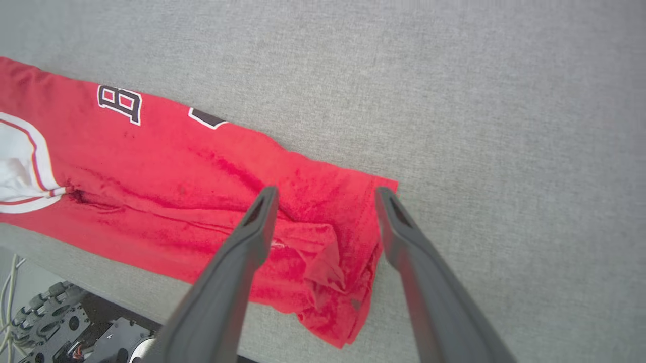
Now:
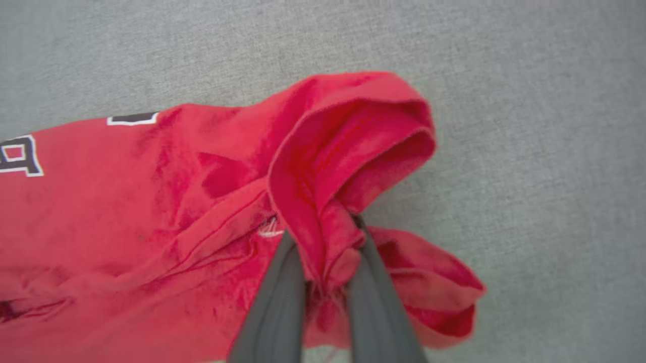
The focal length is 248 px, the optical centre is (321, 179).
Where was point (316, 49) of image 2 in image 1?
[456, 141]
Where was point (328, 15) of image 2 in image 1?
[473, 120]
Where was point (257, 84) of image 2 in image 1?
[405, 148]
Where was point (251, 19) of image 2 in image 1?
[417, 99]
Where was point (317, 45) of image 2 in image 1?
[457, 139]
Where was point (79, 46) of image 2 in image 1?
[282, 59]
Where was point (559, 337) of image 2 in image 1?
out of view
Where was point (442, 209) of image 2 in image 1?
[499, 289]
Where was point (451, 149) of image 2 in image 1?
[522, 251]
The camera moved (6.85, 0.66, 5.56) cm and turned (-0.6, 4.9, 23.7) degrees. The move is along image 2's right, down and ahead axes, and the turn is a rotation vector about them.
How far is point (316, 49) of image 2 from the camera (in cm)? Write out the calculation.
Same point in image 1: (456, 141)
Lens distortion: small
Without the rotation = (456, 141) rotated by (0.6, -4.9, -23.7) degrees = (405, 95)
Parallax in x = 405 - 316 = 89 px
Pixels from centre = 405 - 321 = 84 px
Depth = (focal length × move right - pixels from centre × move ahead) / parallax = (248 × 6.85 - 84 × 5.56) / 89 = (1698.8 - 467.04) / 89 = 1231.76 / 89 = 13.8 cm
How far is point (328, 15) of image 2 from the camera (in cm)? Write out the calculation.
Same point in image 1: (473, 120)
Lens distortion: small
Without the rotation = (473, 120) rotated by (0.6, -4.9, -23.7) degrees = (411, 70)
Parallax in x = 411 - 328 = 83 px
Pixels from centre = 411 - 321 = 90 px
Depth = (focal length × move right - pixels from centre × move ahead) / parallax = (248 × 6.85 - 90 × 5.56) / 83 = (1698.8 - 500.4) / 83 = 1198.4 / 83 = 14.4 cm
